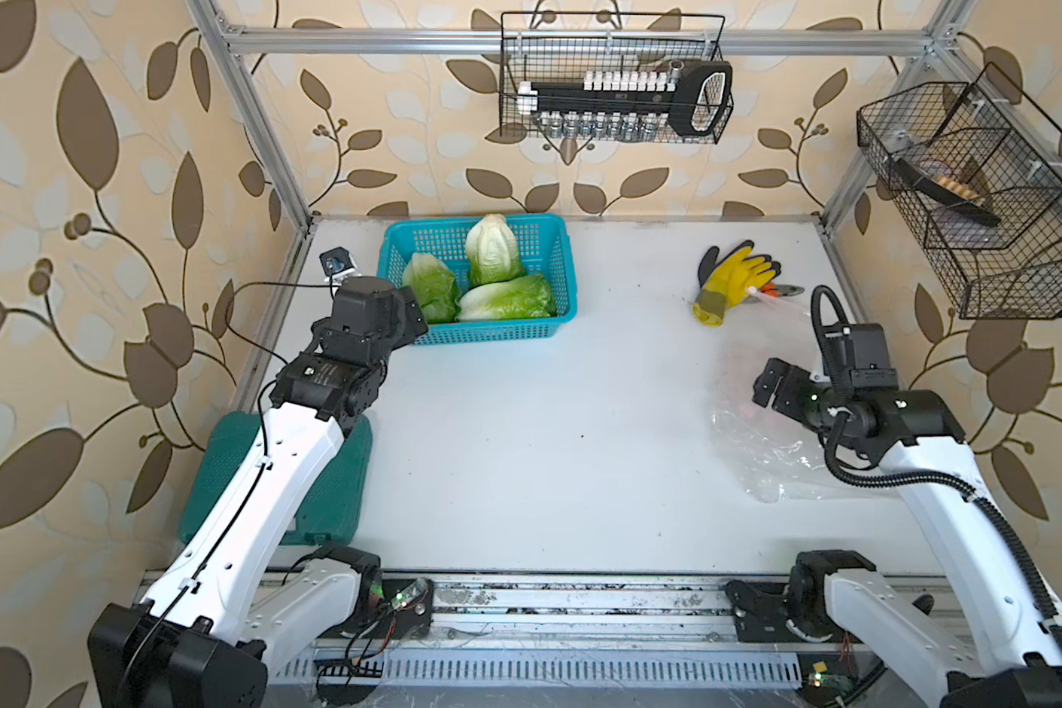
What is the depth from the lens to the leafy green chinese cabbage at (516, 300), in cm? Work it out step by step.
True span ≈ 12.9 cm
Opposite edges: (480, 305), (552, 294)
Span in pixels = √((552 − 480)² + (305 − 294)²) = 73 px
Focal length ≈ 550 px
Depth = focal length × true span ÷ span in pixels = 550 × 12.9 ÷ 73 = 97.2 cm
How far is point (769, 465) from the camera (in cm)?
82.7
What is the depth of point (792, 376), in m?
0.718
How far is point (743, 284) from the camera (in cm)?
108.0
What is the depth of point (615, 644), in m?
0.728
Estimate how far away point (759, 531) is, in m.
0.836
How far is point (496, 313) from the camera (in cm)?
96.8
